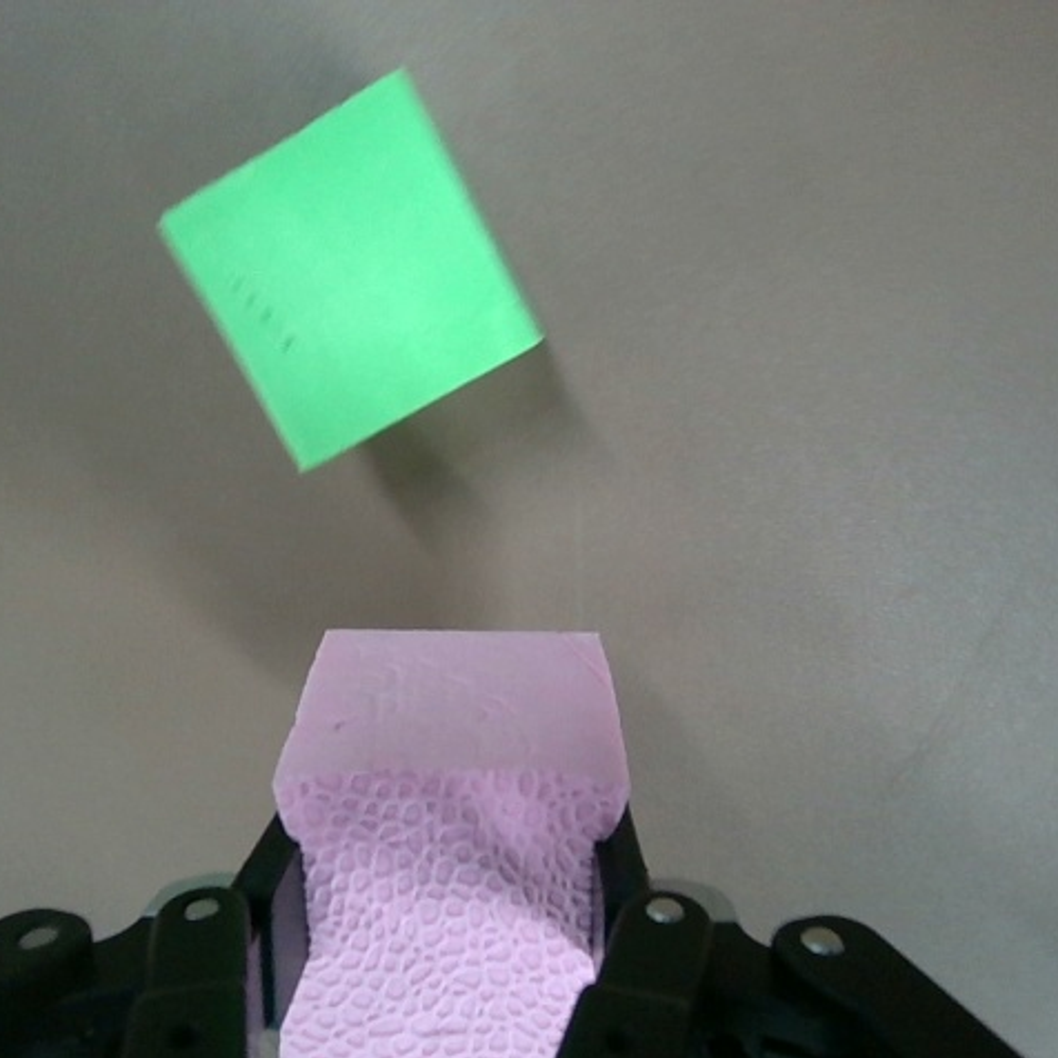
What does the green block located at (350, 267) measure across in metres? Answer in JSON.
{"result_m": 0.060}

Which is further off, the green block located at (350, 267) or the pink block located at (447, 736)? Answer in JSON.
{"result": "green block"}

